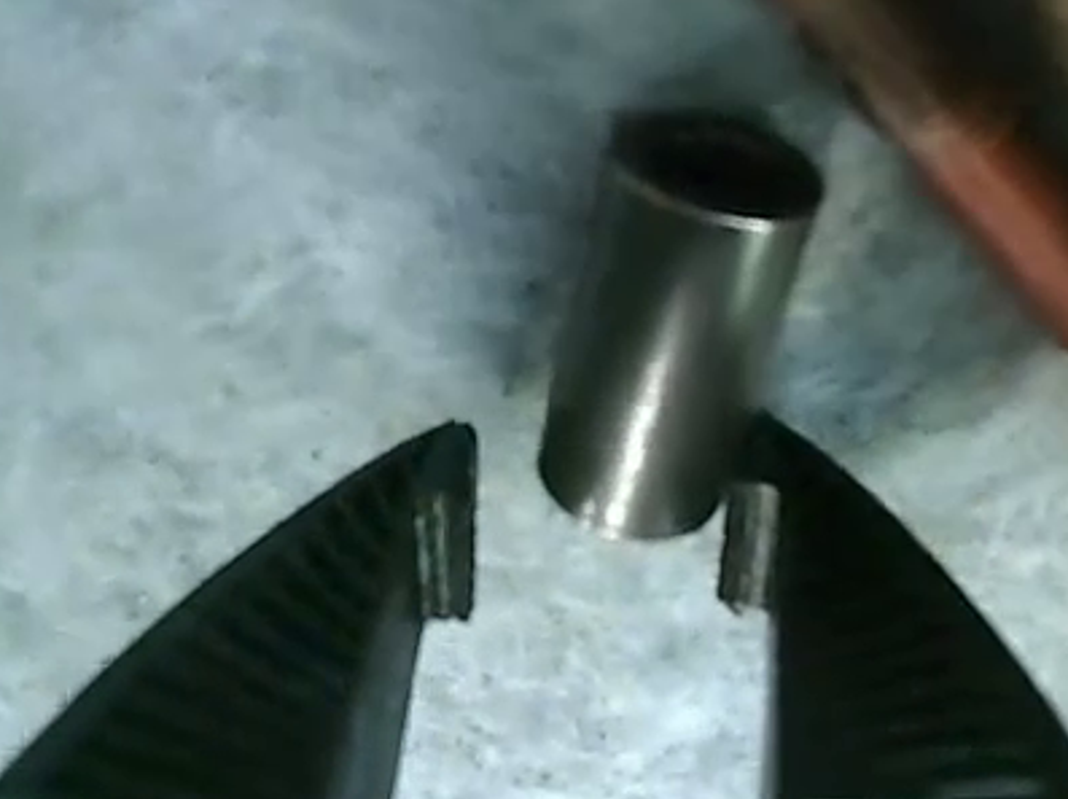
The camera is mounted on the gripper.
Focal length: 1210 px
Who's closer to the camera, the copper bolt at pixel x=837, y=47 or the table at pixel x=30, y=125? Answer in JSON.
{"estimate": "copper bolt"}
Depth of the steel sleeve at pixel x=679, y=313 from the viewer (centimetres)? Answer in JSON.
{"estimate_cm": 9.3}
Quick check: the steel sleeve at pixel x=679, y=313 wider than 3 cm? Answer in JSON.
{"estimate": false}
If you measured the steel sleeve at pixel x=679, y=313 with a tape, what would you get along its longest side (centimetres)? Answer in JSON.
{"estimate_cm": 3.7}
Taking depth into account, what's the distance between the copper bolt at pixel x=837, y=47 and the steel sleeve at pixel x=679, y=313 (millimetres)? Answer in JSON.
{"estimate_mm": 23}
